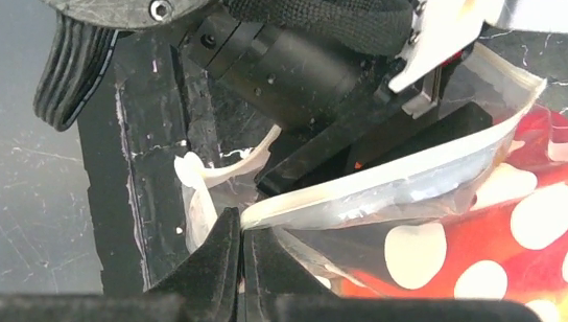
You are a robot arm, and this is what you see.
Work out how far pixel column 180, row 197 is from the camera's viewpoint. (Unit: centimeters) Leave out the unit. 39.7
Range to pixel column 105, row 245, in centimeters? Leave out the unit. 42.2
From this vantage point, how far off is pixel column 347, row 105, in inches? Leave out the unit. 6.3
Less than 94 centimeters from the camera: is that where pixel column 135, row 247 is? Yes
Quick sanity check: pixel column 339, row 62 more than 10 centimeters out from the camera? Yes
